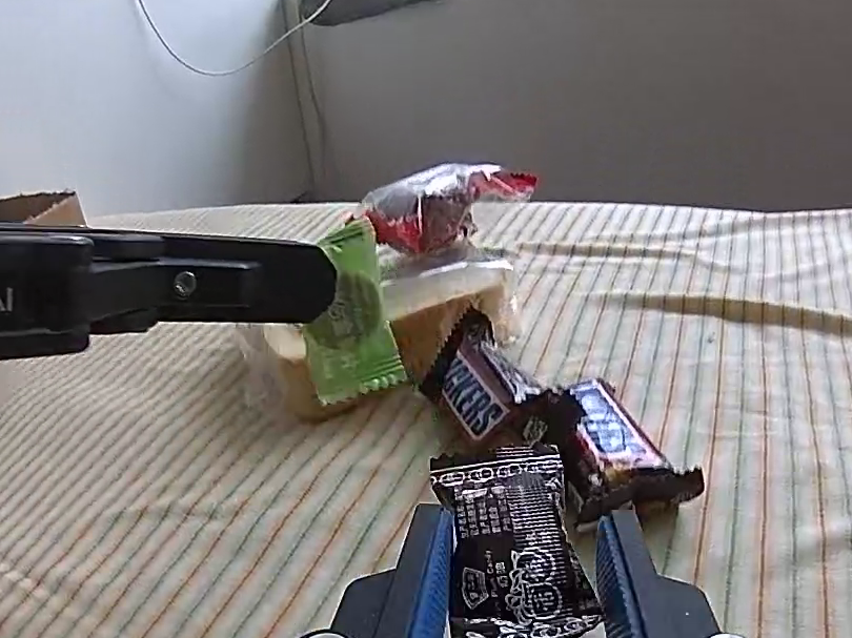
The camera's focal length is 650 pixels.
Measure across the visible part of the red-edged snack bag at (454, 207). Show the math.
Real size ≈ 3.3 cm
Opposite edges: (437, 166), (466, 235)
Apparent size = √((466 − 437)² + (235 − 166)²) = 75 px
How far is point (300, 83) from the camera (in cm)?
85.5
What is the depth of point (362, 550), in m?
0.187
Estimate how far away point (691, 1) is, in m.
0.655
